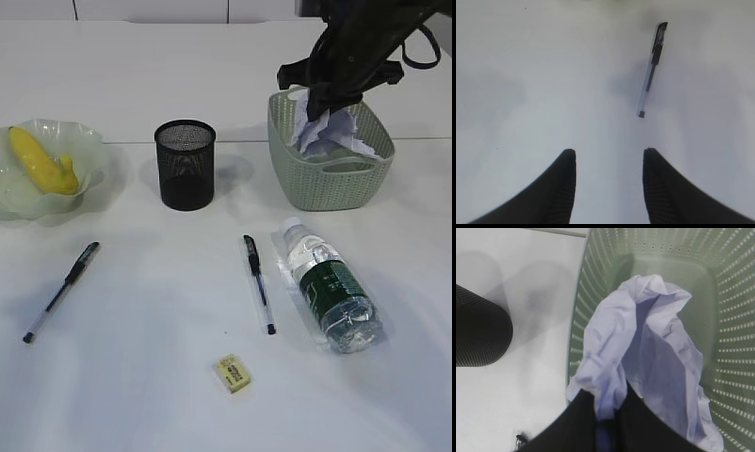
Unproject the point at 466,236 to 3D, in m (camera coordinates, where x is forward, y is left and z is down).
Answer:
(0.304, 0.184, -0.124)

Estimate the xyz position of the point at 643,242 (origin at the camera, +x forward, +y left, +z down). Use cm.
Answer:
(26.3, -4.2, -10.2)

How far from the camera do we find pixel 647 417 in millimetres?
77

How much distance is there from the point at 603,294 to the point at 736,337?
0.149 metres

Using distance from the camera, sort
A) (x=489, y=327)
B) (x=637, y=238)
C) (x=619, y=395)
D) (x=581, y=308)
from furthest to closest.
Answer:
(x=637, y=238), (x=489, y=327), (x=581, y=308), (x=619, y=395)

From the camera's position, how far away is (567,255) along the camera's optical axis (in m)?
0.289

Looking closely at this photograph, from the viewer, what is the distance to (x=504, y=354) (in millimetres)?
273

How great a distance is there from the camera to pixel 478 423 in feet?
0.858

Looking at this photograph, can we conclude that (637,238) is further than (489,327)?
Yes

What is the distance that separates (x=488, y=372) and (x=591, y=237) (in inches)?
7.61

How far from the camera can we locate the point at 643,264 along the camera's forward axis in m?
0.280

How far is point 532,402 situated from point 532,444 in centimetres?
21.4

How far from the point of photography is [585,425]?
7.3 centimetres

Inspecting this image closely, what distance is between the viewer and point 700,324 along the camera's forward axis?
26.7 centimetres

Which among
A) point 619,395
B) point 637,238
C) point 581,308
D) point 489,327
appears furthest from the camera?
point 637,238

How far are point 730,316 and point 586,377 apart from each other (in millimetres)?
216

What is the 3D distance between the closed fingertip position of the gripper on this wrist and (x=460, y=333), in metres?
0.138

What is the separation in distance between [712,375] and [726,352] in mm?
29

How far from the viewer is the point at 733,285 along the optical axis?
0.818 feet

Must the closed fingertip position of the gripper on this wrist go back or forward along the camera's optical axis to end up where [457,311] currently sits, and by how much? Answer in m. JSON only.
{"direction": "forward", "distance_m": 0.062}

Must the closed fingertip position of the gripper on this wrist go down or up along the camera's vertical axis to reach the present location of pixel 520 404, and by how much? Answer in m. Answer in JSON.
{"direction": "down", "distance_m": 0.058}

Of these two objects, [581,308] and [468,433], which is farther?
[468,433]

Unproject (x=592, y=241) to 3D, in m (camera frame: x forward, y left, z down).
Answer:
(0.203, 0.012, -0.079)

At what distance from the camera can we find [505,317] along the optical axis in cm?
27.1

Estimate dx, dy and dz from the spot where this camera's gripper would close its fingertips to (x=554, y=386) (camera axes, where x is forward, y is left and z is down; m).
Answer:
(0.140, 0.058, 0.038)

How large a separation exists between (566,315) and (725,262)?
189 millimetres

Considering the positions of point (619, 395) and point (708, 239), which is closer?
point (619, 395)
